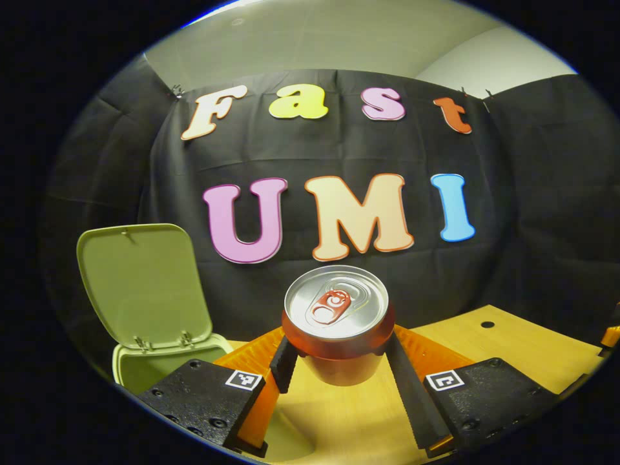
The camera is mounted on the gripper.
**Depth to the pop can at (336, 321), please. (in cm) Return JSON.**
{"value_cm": 9.4}

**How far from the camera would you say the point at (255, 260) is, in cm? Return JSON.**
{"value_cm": 64.7}

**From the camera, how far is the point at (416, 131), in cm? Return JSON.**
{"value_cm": 62.1}

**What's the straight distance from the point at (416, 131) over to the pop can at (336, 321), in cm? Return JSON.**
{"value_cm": 82.3}

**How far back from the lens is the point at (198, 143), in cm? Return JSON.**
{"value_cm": 65.9}

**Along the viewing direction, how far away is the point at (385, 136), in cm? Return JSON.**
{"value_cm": 63.0}

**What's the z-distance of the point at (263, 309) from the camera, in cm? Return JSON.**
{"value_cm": 64.8}

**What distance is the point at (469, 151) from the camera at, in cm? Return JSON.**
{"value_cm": 58.0}

